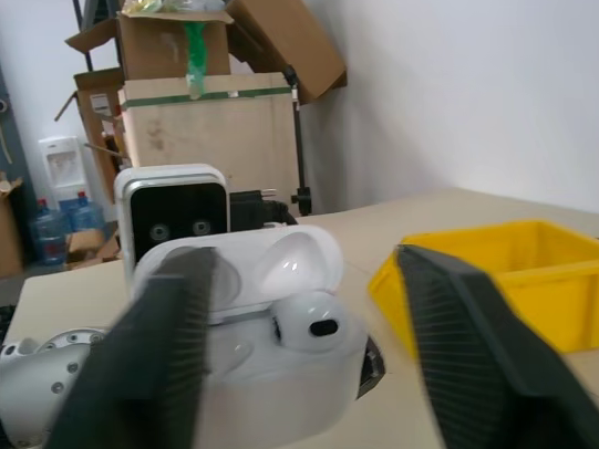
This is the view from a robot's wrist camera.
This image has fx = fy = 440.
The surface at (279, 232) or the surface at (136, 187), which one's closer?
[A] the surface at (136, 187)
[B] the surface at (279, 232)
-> [B] the surface at (279, 232)
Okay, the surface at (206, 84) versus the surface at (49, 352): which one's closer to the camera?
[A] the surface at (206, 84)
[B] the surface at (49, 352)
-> [B] the surface at (49, 352)
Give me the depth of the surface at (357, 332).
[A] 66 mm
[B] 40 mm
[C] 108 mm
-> [C] 108 mm
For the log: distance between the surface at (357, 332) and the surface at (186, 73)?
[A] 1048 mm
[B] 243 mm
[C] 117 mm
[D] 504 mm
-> [A] 1048 mm
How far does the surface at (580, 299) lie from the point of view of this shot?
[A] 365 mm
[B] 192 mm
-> [A] 365 mm
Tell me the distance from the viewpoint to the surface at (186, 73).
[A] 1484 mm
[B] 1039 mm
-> [B] 1039 mm
